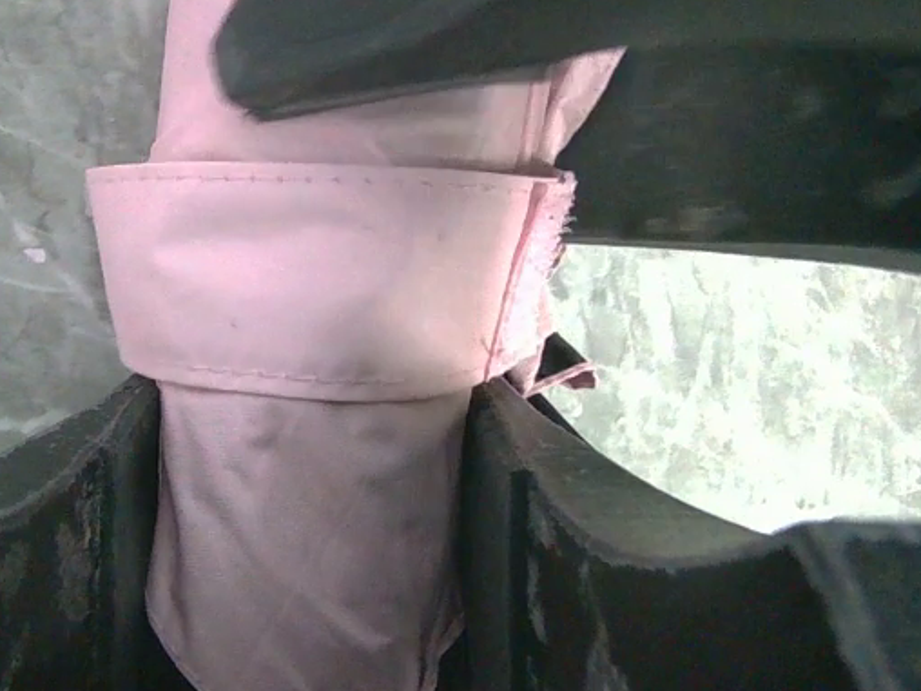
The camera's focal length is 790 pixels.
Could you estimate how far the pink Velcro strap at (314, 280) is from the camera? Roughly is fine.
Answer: The pink Velcro strap at (314, 280) sits 10 cm from the camera.
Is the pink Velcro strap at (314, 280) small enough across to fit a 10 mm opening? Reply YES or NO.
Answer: NO
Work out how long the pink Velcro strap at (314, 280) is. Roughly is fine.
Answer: The object referred to as the pink Velcro strap at (314, 280) is roughly 6 cm long.
